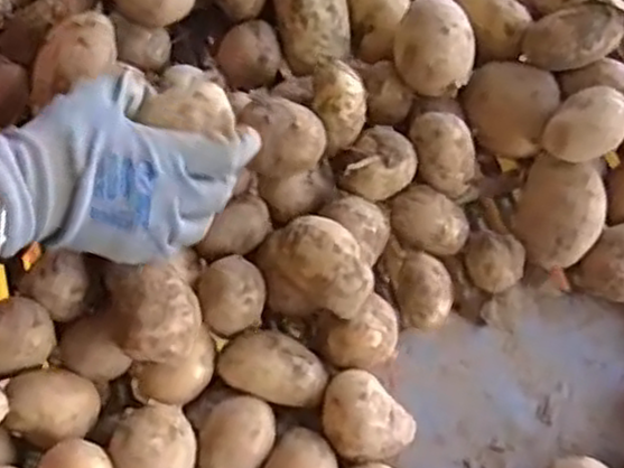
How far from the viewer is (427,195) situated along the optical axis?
594 millimetres

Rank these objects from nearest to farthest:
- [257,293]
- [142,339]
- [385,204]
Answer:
[142,339]
[257,293]
[385,204]

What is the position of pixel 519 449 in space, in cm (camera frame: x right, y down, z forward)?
(13.9, 14.6, 58.0)

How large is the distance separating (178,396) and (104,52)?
237 millimetres

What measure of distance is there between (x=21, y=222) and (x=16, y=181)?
2.2 centimetres

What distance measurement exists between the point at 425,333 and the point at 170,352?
0.20m

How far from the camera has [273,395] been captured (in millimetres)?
529

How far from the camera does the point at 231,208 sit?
1.851ft

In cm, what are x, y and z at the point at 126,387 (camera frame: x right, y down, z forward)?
(-12.9, 10.5, 55.3)

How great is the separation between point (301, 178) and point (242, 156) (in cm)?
13.1

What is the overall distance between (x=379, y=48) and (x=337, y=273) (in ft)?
0.70

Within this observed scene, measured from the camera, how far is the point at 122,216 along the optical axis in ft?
1.41

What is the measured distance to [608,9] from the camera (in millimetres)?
593

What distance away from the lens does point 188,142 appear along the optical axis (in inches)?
17.28

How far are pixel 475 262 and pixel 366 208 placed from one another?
93mm

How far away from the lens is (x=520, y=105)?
61.0 cm

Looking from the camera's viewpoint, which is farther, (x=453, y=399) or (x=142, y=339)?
(x=453, y=399)

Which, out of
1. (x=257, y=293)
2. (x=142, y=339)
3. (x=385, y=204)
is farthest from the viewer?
(x=385, y=204)

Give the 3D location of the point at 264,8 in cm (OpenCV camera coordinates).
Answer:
(-3.9, -18.1, 63.7)

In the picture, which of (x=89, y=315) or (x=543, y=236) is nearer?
(x=89, y=315)

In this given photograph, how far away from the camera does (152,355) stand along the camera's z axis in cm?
48.8

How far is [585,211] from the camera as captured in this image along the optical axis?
1.955 ft

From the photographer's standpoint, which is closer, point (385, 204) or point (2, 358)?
point (2, 358)
